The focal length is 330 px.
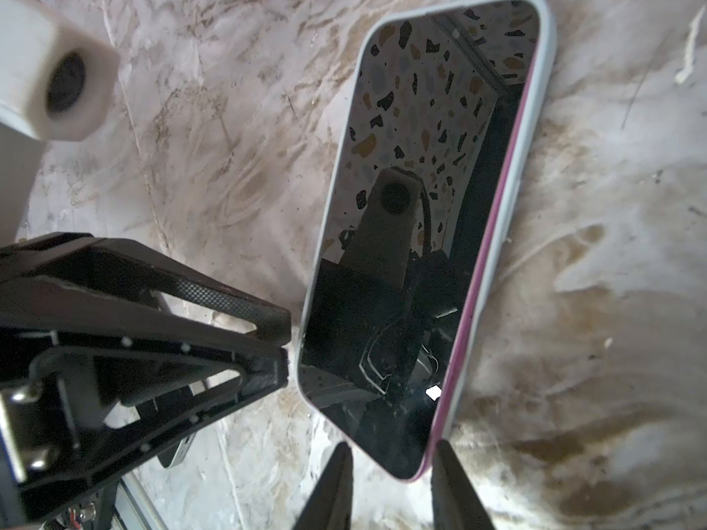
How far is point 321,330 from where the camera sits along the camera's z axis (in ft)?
0.471

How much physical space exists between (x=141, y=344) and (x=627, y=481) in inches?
5.81

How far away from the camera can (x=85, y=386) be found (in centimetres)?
11.5

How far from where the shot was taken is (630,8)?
0.085m

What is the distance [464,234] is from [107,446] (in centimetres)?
13.4

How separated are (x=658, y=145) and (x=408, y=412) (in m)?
0.108

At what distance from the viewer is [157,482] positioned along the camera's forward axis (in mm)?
256

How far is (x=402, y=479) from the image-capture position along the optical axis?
0.113 meters

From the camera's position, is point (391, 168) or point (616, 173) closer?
point (616, 173)

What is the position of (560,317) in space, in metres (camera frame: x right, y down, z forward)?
(0.064, 0.015, 0.094)

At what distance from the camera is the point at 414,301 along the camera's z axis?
0.383 feet

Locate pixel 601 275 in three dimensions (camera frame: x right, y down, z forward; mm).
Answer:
(73, 3, 88)

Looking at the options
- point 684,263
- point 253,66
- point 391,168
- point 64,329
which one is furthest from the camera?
point 253,66

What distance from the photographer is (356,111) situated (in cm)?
13.4

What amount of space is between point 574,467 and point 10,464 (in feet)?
0.525

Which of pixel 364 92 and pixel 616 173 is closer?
pixel 616 173

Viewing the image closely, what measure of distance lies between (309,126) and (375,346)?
0.340 feet

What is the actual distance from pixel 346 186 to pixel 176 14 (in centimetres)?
20.7

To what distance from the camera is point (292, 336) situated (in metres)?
0.169

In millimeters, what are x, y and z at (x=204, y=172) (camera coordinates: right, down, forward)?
(-91, -54, 221)

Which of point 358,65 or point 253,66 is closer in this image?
point 358,65

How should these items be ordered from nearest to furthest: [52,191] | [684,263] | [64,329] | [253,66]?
[684,263], [64,329], [253,66], [52,191]

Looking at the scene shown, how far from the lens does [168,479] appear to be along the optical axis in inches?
9.71
